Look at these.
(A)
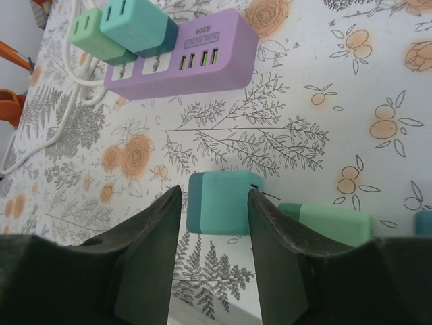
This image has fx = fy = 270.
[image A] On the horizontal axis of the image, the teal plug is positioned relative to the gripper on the left.
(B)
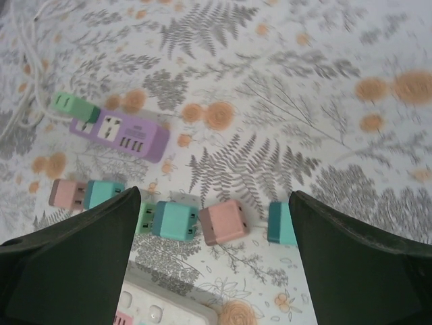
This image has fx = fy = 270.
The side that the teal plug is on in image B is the left.
